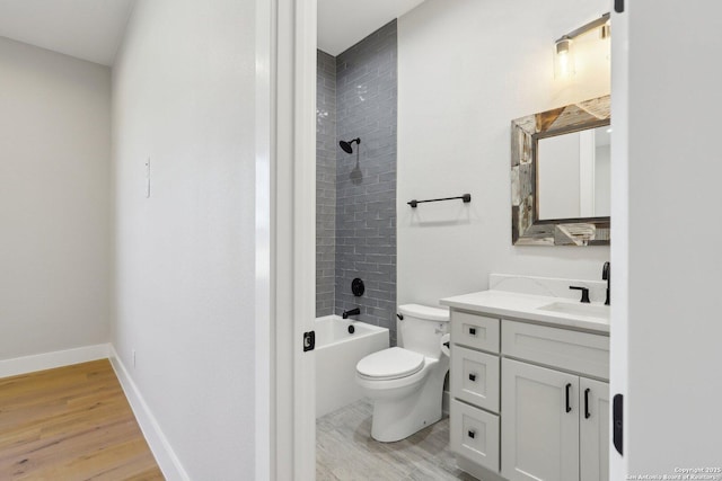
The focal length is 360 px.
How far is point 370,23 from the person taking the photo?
112 inches

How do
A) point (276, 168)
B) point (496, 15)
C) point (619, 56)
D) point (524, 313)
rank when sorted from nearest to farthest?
point (619, 56) < point (276, 168) < point (524, 313) < point (496, 15)

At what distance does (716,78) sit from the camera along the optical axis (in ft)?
0.93

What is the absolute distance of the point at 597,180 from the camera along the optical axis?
1.80 metres

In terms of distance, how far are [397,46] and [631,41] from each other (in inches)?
109

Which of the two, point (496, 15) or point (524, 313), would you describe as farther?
point (496, 15)

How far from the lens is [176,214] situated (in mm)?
1669

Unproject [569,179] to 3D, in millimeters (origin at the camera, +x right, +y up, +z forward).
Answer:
(1107, 324, 1908)

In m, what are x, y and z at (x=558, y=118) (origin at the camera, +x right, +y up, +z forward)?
(1.05, 0.65, 1.90)

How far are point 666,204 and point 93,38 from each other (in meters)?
3.95

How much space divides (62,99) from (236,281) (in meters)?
3.42

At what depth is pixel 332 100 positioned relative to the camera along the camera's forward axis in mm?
3334

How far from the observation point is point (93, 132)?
11.2 feet

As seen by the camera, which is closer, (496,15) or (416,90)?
(496,15)

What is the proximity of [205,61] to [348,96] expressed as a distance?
2.01m

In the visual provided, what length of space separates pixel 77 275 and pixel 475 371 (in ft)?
11.9

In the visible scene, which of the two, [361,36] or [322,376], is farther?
[361,36]

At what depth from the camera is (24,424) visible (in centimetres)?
228

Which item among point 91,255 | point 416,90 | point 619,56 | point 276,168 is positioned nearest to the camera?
point 619,56

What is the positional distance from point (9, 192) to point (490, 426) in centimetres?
401

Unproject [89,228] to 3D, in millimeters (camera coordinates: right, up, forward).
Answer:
(-2586, 118, 3418)

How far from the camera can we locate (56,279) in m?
3.27

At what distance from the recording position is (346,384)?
2.57 m
